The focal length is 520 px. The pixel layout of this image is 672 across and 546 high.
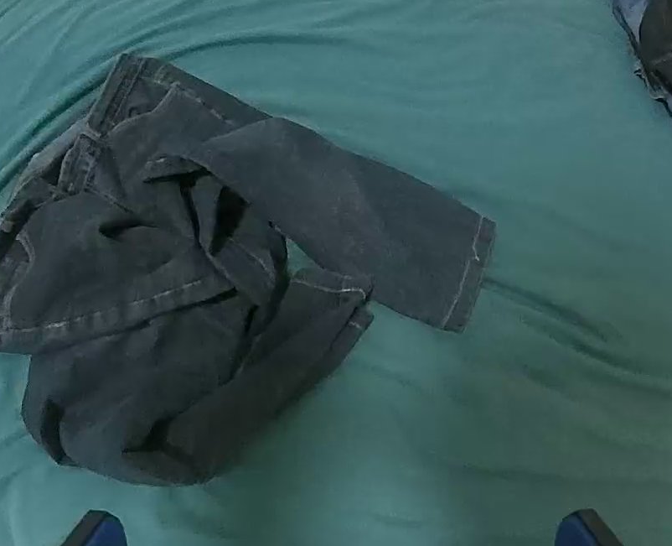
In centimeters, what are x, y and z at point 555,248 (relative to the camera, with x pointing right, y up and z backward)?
(26.7, 3.7, -59.6)

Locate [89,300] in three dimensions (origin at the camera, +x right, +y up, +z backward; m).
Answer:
(-0.242, -0.020, -0.468)

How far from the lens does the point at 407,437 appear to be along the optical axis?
493 millimetres

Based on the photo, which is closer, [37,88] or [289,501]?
[289,501]

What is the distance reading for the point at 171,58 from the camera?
67.1 centimetres

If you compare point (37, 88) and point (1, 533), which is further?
point (37, 88)

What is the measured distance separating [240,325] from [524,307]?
31.6cm

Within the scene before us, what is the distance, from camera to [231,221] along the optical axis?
52.6 cm

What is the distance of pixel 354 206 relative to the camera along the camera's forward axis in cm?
56.2

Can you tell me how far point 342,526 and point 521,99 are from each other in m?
0.613

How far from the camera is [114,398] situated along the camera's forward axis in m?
0.449

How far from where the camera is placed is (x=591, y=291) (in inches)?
22.73

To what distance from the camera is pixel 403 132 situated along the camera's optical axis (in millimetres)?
641

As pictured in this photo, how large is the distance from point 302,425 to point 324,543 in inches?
4.64

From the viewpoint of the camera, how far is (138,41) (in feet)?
2.247

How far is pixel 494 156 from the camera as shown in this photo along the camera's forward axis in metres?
0.641

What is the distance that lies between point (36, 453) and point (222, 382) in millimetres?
221

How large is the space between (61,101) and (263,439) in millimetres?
540

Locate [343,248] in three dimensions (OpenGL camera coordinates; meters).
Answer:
(0.007, 0.026, -0.548)

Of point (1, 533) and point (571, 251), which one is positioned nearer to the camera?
point (1, 533)

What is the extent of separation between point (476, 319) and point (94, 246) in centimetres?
40.7
